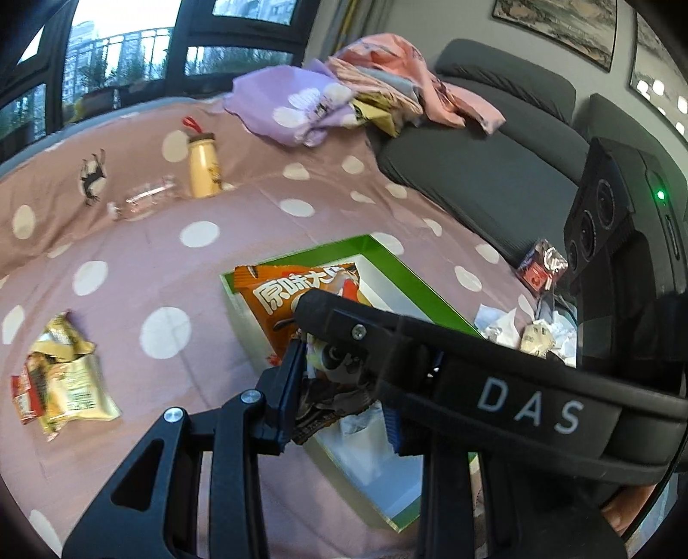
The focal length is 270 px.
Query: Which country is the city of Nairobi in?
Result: Kenya
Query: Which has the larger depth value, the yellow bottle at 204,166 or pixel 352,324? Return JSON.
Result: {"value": "yellow bottle at 204,166"}
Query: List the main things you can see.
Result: A black gripper, an open box, snack packets, a yellow bottle, a clear bottle, a dotted cloth, a pile of fabrics, a grey sofa, windows and wall pictures.
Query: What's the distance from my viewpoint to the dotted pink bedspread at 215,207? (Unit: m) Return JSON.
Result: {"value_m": 0.445}
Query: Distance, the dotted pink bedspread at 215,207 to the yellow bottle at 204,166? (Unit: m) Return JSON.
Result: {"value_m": 0.102}
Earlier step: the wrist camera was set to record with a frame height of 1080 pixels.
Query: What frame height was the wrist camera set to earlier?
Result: 1080 pixels
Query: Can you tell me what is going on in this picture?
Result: A black gripper marked DAS is over an open box holding snack packets, on a pink cloth with white dots beside a grey sofa.
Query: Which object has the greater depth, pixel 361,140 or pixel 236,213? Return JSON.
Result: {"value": "pixel 361,140"}
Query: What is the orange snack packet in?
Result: The green-rimmed box
